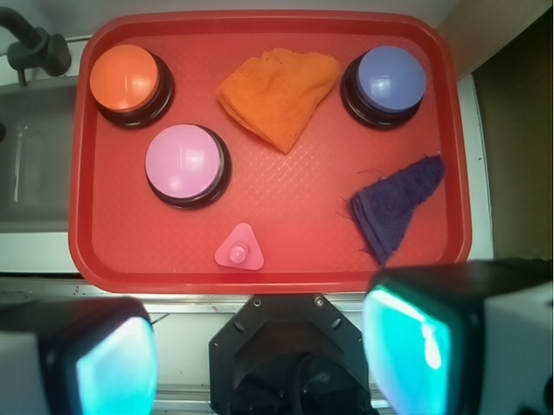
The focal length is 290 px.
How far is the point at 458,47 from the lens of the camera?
0.29 m

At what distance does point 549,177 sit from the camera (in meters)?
0.23

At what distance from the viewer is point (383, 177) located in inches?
11.74

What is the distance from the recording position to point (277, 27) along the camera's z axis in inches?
12.11

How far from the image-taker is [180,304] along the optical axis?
0.28 m

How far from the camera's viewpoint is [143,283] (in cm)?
27.7

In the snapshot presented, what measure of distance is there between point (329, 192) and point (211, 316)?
17.4 cm

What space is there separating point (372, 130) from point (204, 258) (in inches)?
8.75

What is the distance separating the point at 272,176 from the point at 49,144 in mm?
285

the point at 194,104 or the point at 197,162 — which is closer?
the point at 197,162

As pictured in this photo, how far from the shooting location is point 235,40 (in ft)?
1.02

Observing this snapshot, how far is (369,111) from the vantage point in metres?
0.29

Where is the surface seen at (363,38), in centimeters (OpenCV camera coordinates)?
(11.4, -19.7, 31.3)

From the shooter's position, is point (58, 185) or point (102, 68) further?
point (58, 185)

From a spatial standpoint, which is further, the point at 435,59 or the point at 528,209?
the point at 435,59

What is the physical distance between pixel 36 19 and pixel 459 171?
0.50 meters

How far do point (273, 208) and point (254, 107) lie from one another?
0.10 metres

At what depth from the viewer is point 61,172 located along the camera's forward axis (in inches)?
13.32

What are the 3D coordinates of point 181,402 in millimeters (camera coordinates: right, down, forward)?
(-82, 192, 276)

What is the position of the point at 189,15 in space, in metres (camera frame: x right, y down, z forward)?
(-0.081, -0.214, 0.298)

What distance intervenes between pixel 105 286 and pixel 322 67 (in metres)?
0.30
